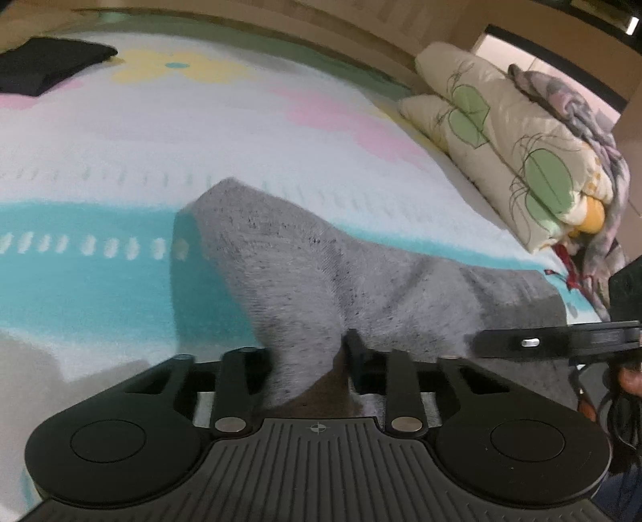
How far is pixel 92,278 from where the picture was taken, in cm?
13.5 cm
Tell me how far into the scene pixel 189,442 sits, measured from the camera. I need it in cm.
5.3 cm
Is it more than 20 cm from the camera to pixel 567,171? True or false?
True
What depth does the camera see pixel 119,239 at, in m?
0.159 m
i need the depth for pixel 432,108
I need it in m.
0.628 m
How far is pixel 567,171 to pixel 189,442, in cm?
58.5 cm
